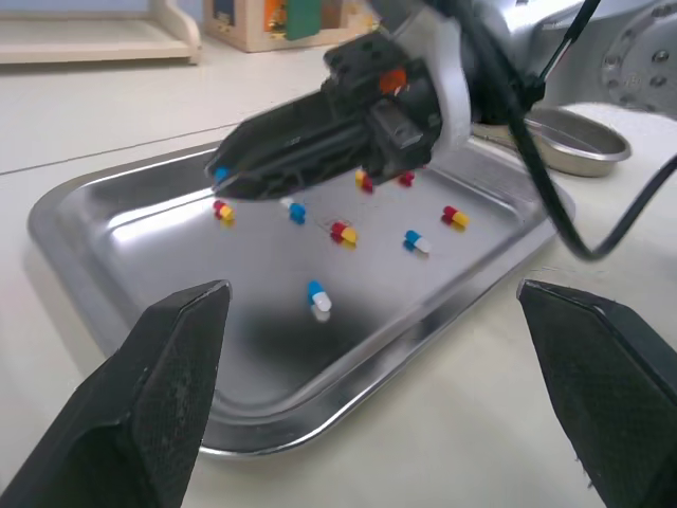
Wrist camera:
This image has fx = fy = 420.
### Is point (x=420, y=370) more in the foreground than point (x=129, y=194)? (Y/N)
Y.

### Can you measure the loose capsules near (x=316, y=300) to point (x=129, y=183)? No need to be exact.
14 cm.

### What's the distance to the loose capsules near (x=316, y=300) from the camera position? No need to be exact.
22 cm.

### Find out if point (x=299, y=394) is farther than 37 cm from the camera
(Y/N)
N.

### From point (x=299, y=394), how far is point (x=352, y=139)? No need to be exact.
11 cm.

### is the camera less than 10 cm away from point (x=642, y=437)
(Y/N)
Y.

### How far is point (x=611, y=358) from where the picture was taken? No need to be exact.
7 cm.

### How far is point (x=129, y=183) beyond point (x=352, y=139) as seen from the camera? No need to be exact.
9 cm.

